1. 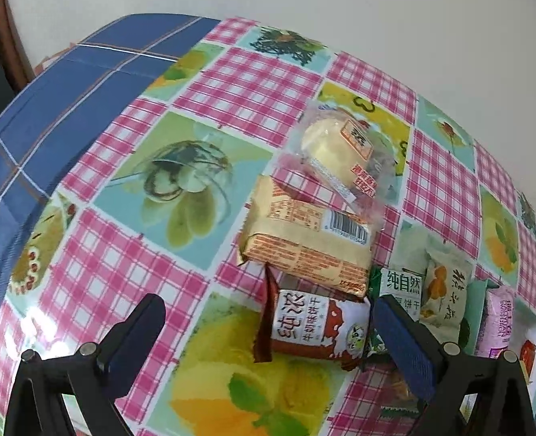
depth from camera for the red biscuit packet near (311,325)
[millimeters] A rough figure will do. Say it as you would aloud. one hundred thirty-five millimetres
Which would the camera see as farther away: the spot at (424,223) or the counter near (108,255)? the spot at (424,223)
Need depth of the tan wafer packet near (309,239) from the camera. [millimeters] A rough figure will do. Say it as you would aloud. one hundred fifty-one millimetres
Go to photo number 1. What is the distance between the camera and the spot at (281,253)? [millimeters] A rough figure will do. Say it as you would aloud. one hundred forty-nine millimetres
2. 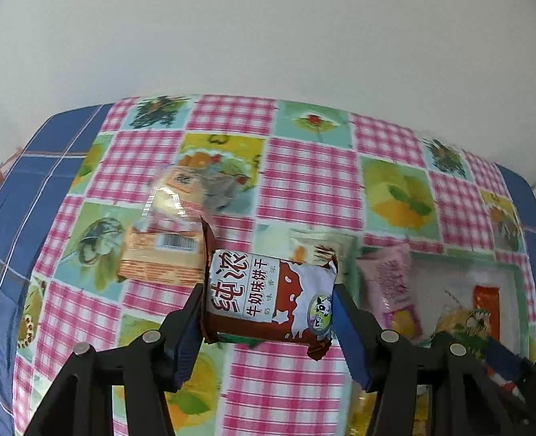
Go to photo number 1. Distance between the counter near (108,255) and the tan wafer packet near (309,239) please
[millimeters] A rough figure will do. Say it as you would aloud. one hundred forty-five millimetres
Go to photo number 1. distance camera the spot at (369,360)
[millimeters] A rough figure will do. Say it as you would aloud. one hundred thirty-six millimetres
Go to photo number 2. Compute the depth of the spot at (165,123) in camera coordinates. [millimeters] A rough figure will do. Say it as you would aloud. three hundred thirty-five millimetres
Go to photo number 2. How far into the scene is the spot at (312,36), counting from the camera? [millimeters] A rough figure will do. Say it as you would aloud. two hundred seventy-six millimetres
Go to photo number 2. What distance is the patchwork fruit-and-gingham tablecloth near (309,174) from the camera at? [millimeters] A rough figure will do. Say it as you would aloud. three hundred one millimetres
